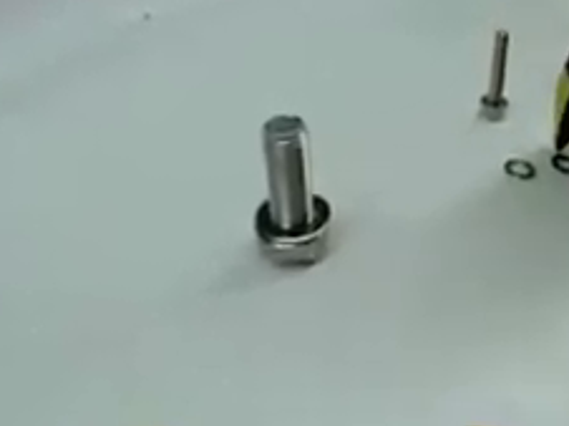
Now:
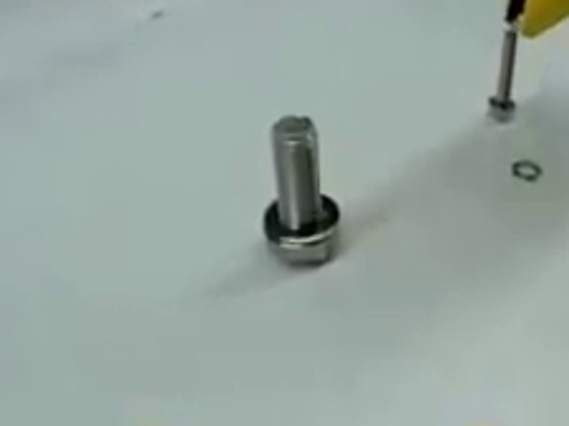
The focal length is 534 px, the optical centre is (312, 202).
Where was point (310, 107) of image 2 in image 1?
[299, 105]
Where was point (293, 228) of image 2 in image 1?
[284, 227]
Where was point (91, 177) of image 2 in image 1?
[85, 179]
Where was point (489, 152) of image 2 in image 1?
[482, 150]
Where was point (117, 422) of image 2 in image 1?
[112, 423]
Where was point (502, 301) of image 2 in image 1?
[495, 299]
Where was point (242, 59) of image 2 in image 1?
[236, 59]
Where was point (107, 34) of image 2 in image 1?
[100, 35]
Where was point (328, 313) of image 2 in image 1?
[322, 313]
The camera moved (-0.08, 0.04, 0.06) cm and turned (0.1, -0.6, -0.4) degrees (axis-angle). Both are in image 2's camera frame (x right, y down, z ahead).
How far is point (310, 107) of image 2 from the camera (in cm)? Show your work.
In image 1: (299, 105)
Lens distortion: small
With the camera's turn undone = (299, 105) rotated by (-0.1, 0.6, 0.4) degrees = (305, 106)
Disparity in x = 305 - 310 = -5 px, too small to triangulate
Depth by eye ≈ 36.8 cm
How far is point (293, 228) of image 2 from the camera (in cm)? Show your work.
In image 1: (284, 227)
Lens distortion: small
With the camera's turn undone = (284, 227) rotated by (-0.1, 0.6, 0.4) degrees = (289, 228)
Disparity in x = 289 - 293 = -4 px, too small to triangulate
Depth by eye ≈ 24.4 cm
